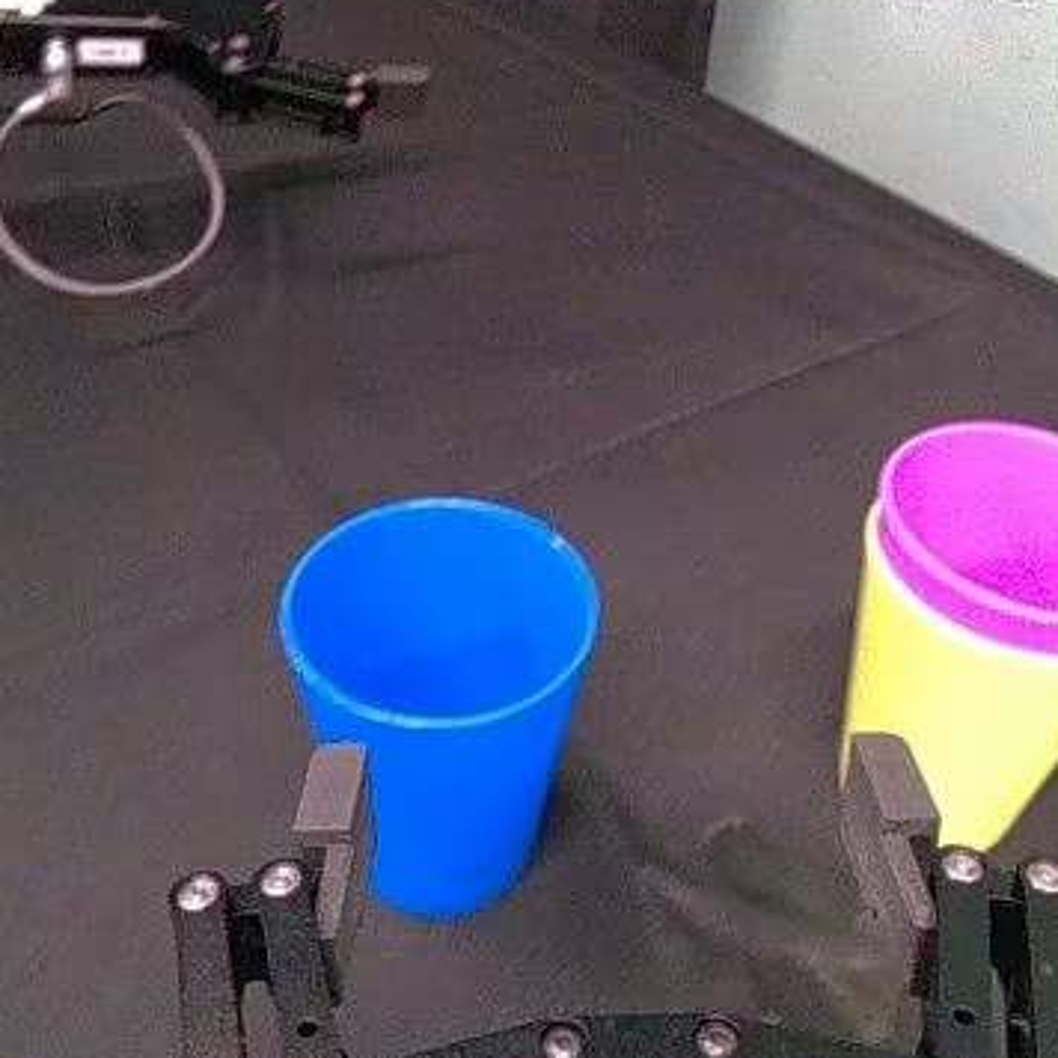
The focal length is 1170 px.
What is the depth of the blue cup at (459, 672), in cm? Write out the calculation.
True size ≈ 8.8 cm
Edges: (402, 502), (524, 866)
Size in pixels = √((524 - 402)² + (866 - 502)²) = 384 px
Depth = focal length · true size / size in pixels = 1170 · 8.8 / 384 = 26.8 cm
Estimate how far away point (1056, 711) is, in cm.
24.3
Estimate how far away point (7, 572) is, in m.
0.35
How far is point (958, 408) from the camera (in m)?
0.44
